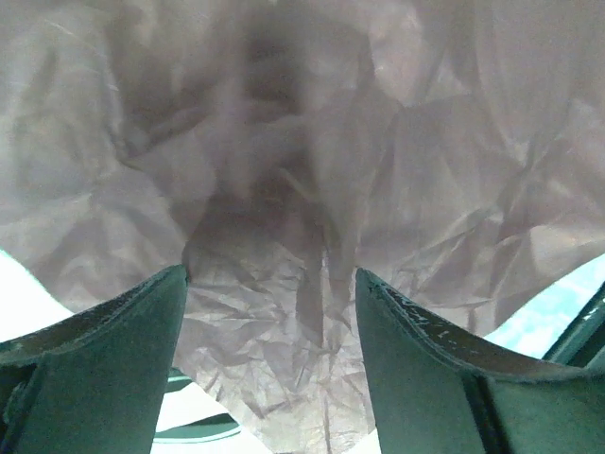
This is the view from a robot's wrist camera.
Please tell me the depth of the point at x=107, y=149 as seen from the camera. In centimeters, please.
13.7 centimeters
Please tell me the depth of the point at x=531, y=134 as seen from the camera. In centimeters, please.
16.3 centimeters
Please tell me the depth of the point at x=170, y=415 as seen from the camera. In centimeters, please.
19.2 centimeters
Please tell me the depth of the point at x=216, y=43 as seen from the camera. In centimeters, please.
13.2 centimeters
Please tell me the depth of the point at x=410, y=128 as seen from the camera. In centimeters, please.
15.6 centimeters
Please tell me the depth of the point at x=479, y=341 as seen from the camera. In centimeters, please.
8.5 centimeters
